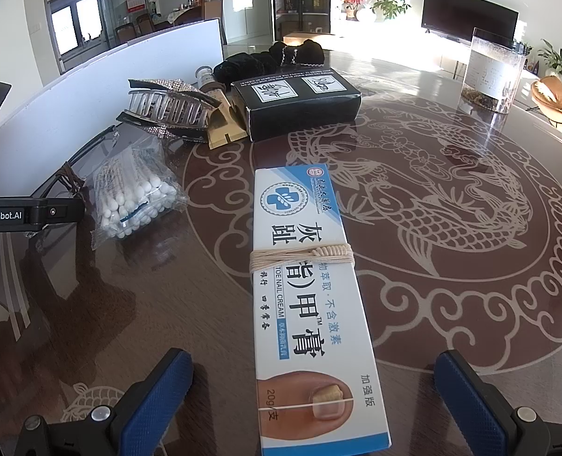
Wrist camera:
<question>Give the pixel coordinates of the glossy brown table.</question>
<answer>(517, 211)</answer>
<question>Is the distance from the camera to the point at (274, 26) greater than the distance to the point at (488, 177)?</question>
<answer>yes</answer>
